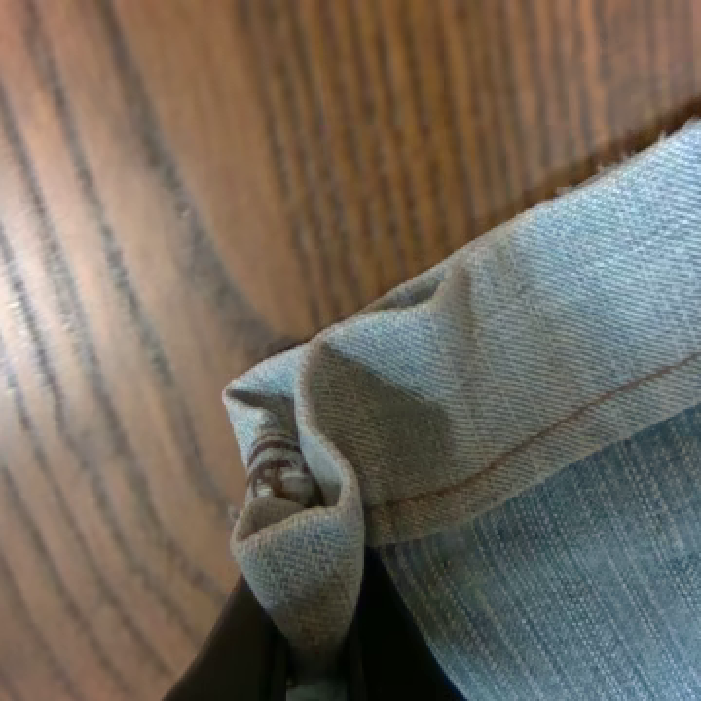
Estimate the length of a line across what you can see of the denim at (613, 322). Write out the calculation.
True span ≈ 3.3 cm
Edge pixels: (541, 206), (671, 416)
Span in pixels = √((671 - 541)² + (416 - 206)²) = 247 px
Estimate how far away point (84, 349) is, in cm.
9.0
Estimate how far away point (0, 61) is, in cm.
8.1
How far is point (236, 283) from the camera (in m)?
0.087
